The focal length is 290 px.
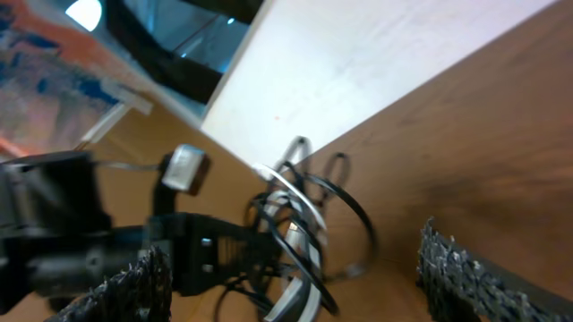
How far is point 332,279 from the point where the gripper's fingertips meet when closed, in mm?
388

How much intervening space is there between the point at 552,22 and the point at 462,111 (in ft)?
0.520

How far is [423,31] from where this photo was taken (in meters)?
0.528

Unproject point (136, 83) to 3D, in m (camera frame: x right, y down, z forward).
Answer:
(-0.555, -0.287, 1.089)

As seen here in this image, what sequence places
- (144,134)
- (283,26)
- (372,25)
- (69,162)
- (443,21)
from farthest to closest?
1. (144,134)
2. (283,26)
3. (372,25)
4. (443,21)
5. (69,162)

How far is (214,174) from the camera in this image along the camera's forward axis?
3.641 feet

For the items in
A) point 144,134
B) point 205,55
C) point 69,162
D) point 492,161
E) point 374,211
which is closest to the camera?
point 69,162

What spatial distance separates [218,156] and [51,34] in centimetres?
71.8

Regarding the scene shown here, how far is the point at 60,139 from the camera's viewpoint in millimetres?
910

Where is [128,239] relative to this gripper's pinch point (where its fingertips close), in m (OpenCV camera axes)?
(-0.130, 0.032, 0.148)

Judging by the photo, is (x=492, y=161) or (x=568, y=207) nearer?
(x=568, y=207)

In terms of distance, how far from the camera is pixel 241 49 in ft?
2.483

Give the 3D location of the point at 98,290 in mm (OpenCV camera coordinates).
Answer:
(-42, 30, 66)

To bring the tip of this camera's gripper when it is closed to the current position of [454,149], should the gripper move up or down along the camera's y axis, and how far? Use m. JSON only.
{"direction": "up", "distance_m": 0.048}

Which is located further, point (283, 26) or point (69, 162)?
point (283, 26)

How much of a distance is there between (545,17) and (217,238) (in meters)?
0.541

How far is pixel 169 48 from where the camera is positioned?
99.0 cm

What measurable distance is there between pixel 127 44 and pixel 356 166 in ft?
3.173

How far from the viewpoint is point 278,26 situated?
2.147ft

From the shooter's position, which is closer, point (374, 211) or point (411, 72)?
point (374, 211)

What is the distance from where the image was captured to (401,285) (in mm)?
332

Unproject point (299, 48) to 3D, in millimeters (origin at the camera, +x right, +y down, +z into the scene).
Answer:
(37, -258, 674)

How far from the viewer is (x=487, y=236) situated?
284 mm

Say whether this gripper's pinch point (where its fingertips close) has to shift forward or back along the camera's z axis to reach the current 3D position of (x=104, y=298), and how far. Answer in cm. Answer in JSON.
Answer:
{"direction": "back", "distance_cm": 3.0}

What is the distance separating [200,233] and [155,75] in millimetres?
1059

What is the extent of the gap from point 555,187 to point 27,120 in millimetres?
1221

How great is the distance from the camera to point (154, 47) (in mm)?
1021
